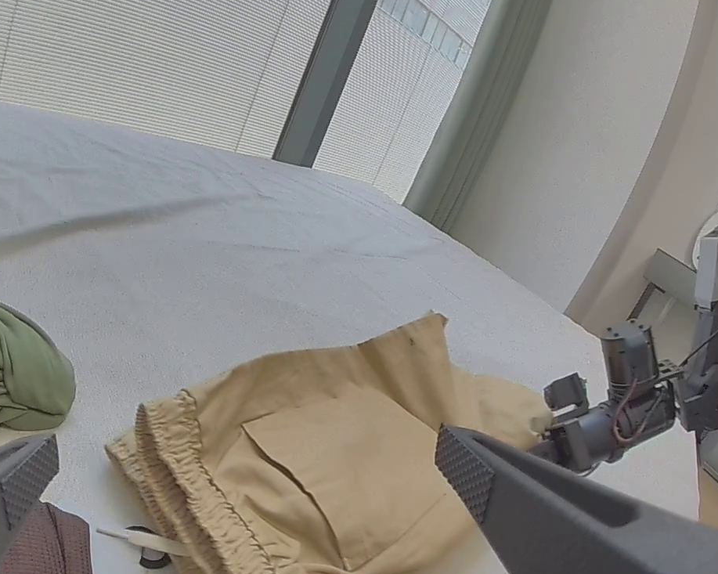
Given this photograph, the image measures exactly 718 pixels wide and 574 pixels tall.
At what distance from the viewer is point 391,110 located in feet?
5.722

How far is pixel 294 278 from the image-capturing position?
1.941ft

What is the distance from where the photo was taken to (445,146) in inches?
75.23

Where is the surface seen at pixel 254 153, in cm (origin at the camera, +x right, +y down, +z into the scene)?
(-38.9, -52.0, 148.1)

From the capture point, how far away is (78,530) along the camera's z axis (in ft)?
0.532

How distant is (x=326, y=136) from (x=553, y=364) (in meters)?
1.200

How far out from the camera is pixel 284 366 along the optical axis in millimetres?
287

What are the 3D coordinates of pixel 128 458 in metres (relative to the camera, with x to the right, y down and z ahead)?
(-0.120, 0.099, 0.192)

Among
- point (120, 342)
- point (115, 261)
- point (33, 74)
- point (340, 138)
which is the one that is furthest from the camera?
point (340, 138)

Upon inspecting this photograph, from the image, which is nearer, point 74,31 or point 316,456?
point 316,456

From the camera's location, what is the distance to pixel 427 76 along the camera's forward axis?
177.4cm

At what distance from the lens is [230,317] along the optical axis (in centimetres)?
42.7

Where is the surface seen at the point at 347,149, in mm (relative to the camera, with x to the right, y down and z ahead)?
(-35, -581, 1691)

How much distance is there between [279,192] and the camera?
1005 mm

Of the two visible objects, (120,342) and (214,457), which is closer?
(214,457)

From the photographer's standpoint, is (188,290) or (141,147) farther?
(141,147)

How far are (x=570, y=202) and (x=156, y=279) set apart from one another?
6.882 feet

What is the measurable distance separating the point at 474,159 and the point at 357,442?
2.087 metres

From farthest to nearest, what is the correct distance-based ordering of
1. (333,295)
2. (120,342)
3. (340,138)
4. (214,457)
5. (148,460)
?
(340,138) → (333,295) → (120,342) → (214,457) → (148,460)

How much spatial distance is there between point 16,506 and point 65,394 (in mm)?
213

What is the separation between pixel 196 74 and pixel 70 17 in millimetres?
447

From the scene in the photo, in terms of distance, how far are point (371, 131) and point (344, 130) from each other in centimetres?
16.1

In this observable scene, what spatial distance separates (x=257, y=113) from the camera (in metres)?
1.392
